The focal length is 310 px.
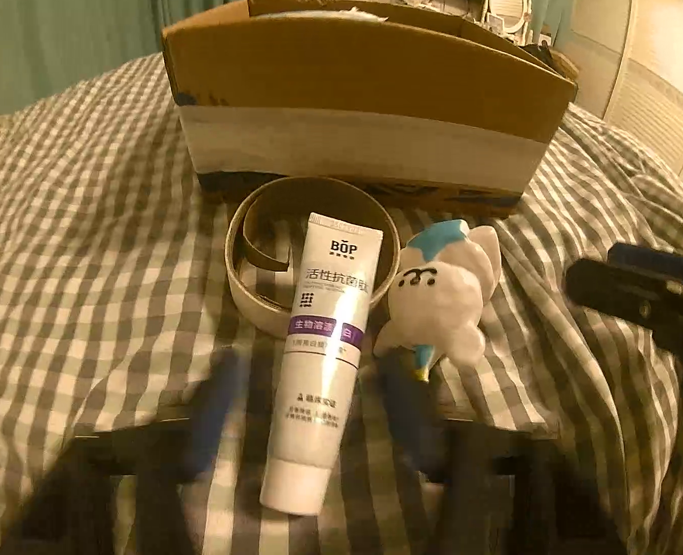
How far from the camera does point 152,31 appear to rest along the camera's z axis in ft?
3.98

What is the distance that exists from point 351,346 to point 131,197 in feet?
0.63

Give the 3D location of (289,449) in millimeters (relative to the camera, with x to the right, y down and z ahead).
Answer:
(-14, 52, 83)

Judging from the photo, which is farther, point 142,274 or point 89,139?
point 89,139

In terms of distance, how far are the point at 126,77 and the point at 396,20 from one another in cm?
37.6

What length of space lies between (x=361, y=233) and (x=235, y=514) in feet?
0.38

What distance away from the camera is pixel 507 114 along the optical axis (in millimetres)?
130

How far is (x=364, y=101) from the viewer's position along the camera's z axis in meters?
0.13

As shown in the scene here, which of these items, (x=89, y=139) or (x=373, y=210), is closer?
(x=373, y=210)

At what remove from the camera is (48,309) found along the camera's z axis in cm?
11.5

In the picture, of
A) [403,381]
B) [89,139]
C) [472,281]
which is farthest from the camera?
[89,139]

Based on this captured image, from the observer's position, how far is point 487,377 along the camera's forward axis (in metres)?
0.12

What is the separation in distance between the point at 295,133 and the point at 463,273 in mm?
100

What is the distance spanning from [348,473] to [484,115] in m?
0.17

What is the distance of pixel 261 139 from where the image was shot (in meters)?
0.14

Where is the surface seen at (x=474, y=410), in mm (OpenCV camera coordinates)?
(55, 54, 111)

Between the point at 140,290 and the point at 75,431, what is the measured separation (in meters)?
0.08

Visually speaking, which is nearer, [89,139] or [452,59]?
[452,59]

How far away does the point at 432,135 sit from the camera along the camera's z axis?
142 mm

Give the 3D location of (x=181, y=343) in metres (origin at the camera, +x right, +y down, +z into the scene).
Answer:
(-0.068, 0.029, 0.120)

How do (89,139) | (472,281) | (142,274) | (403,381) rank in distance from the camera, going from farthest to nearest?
(89,139), (142,274), (472,281), (403,381)

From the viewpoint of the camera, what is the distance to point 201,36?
0.09 m

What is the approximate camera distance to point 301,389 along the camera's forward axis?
0.299 feet
